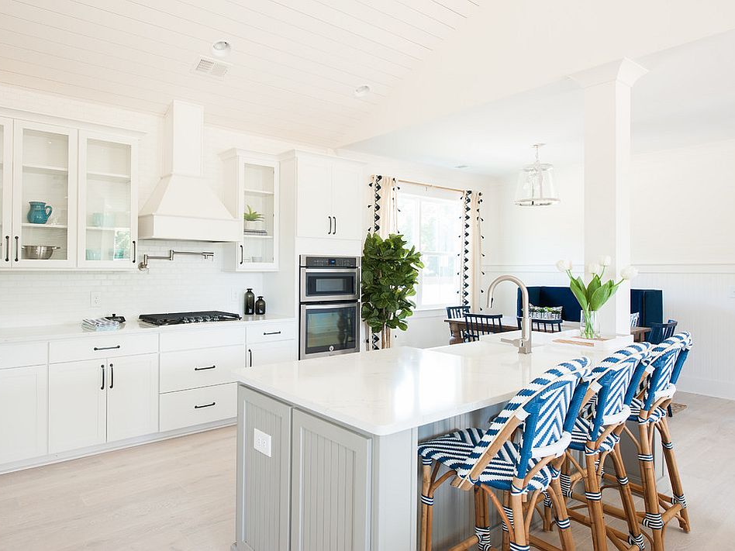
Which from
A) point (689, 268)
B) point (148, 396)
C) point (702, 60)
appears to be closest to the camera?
point (702, 60)

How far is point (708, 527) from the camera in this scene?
2877mm

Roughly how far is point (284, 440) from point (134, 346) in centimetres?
238

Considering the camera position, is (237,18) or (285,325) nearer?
(237,18)

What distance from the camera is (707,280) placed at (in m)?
5.88

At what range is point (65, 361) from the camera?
3704mm

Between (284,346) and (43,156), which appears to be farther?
(284,346)

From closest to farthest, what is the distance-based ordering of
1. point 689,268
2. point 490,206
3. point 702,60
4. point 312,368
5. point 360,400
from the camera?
point 360,400, point 312,368, point 702,60, point 689,268, point 490,206

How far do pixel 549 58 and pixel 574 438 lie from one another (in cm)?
265

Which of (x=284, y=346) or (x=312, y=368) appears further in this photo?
(x=284, y=346)

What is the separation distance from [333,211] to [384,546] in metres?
3.93

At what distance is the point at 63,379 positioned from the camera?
370 centimetres

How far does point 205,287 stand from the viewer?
502 cm

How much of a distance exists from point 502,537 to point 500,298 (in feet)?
18.4

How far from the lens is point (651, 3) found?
3.18m

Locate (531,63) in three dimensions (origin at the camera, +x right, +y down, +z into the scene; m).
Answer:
(1.20, -1.55, 3.85)

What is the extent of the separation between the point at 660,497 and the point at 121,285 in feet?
13.9

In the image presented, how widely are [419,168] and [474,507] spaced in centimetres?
508

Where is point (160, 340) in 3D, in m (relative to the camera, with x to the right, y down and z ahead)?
(-1.63, 0.51, 4.15)

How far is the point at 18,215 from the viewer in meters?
3.74

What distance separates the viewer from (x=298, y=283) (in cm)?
503

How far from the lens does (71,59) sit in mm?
3842

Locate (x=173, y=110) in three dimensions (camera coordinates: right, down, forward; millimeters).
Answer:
(-1688, -1435, 4560)
